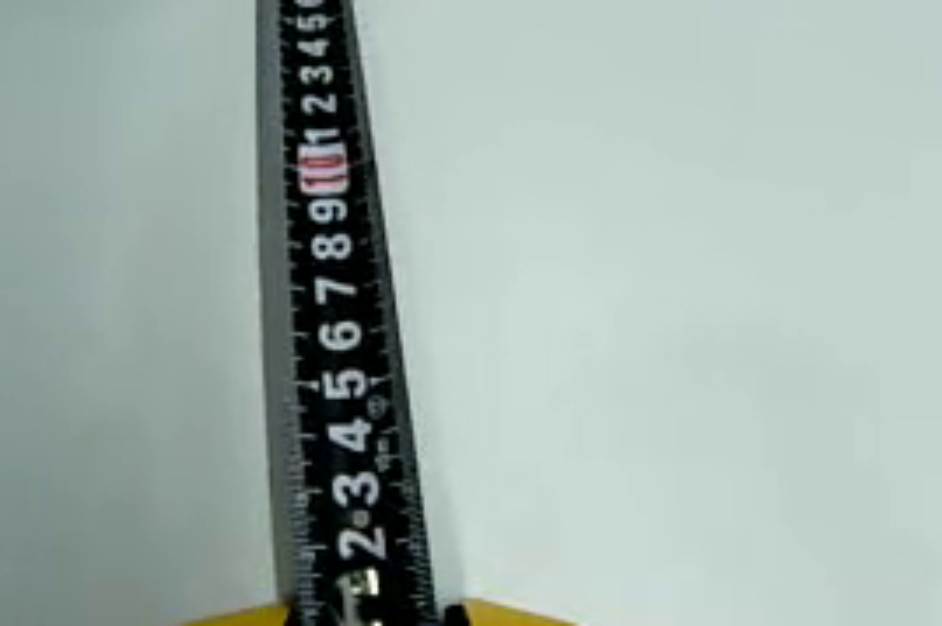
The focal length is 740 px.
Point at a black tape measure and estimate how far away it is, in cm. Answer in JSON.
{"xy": [348, 484], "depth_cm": 12.7}
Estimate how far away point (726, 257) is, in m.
0.165
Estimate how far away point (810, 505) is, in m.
0.134
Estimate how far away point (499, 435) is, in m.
0.143
